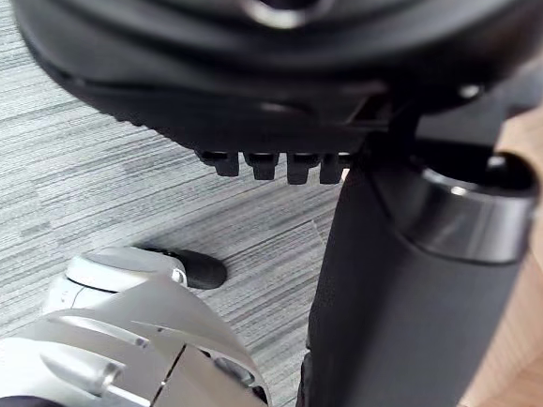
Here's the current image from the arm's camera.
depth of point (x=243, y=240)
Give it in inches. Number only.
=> 23.3
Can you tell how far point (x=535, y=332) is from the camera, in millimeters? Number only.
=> 596
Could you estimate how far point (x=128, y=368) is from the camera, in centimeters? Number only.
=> 9.0
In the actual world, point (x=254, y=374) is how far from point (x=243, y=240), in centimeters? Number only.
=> 46.7
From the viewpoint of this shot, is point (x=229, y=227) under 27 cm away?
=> no
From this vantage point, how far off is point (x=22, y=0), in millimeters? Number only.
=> 43
